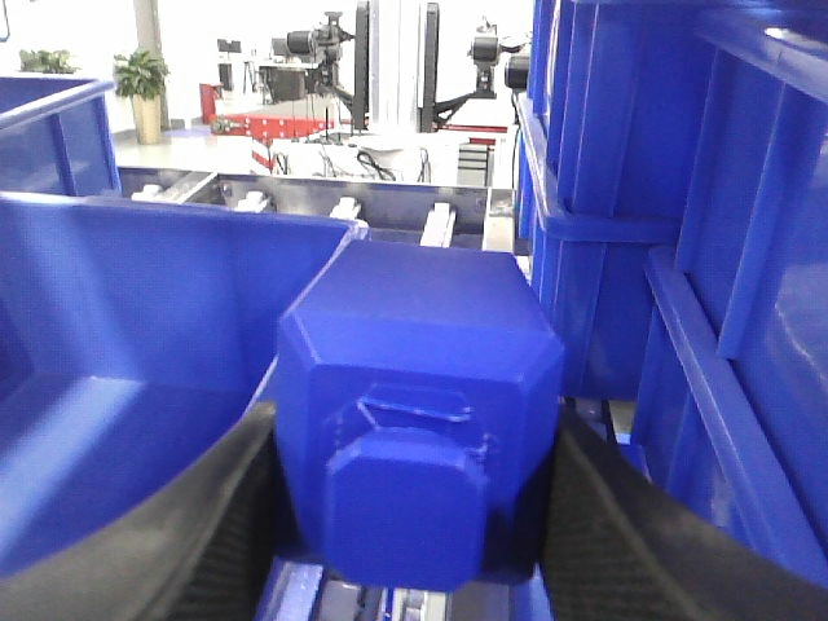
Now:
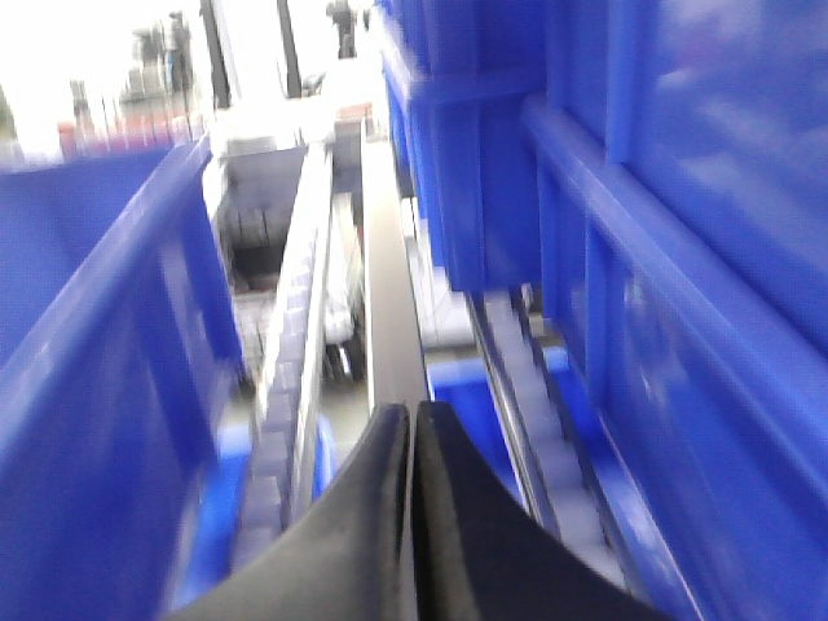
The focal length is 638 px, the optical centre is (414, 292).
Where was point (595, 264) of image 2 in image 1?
[686, 432]
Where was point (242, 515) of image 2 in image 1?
hidden
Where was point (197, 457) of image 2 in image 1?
hidden
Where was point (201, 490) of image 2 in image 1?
hidden
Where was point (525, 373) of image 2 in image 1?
hidden
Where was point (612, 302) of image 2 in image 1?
[694, 468]
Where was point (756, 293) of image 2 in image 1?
[815, 542]
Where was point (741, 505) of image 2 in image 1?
out of view
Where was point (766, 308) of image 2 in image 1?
[819, 561]
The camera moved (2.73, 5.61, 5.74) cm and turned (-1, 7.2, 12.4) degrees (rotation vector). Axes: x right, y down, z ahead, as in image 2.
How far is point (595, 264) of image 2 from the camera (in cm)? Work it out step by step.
In image 1: (686, 432)
Lens distortion: small
Corrected for the turn = (686, 432) rotated by (1, -7.2, -12.4) degrees = (617, 364)
Disparity in y = 364 − 264 = 100 px
Pixels from centre = 364 − 292 = 72 px
Depth = (focal length × move down − pixels from centre × move ahead) / disparity = (638 × 5.61 − 72 × 5.74) / 100 = (3579.18 − 413.28) / 100 = 3165.9 / 100 = 31.7 cm
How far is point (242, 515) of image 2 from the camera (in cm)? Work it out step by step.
In image 1: hidden, so can't triangulate
Estimated depth ≈ 35.6 cm
